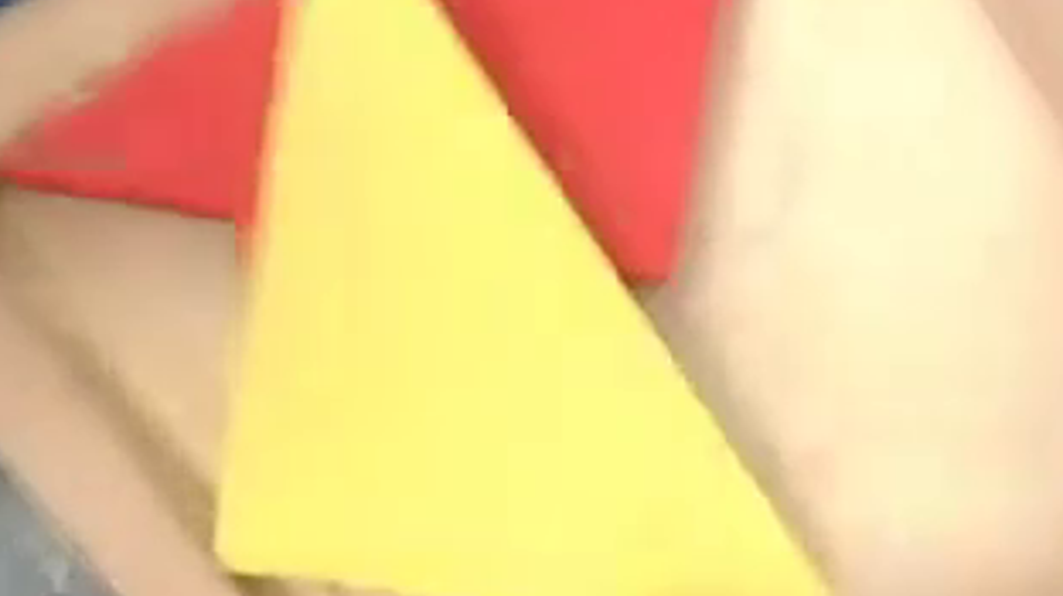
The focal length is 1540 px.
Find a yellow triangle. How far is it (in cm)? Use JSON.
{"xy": [468, 427], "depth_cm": 16.5}
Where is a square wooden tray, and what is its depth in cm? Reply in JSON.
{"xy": [982, 308], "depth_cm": 17.8}
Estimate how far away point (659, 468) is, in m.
0.167
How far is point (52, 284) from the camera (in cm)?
16.4
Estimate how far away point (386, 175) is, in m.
0.161
